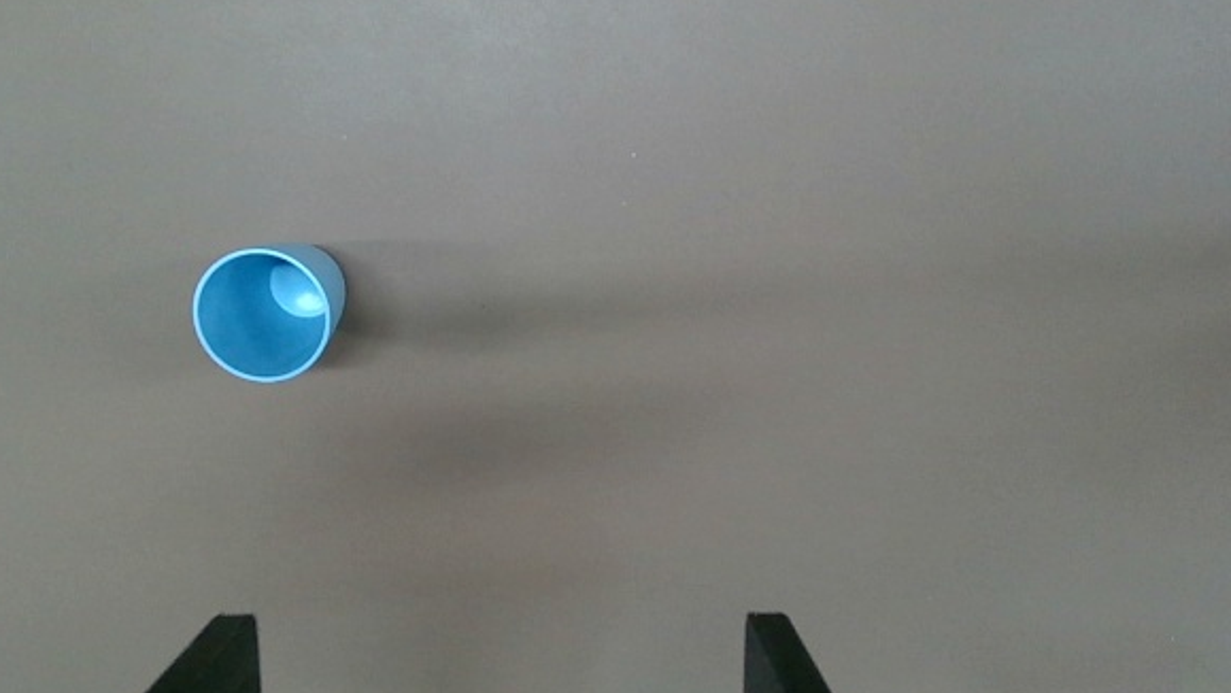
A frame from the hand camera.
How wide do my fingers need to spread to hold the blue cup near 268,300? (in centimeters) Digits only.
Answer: 8.5
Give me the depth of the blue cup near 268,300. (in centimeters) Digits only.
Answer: 56.7
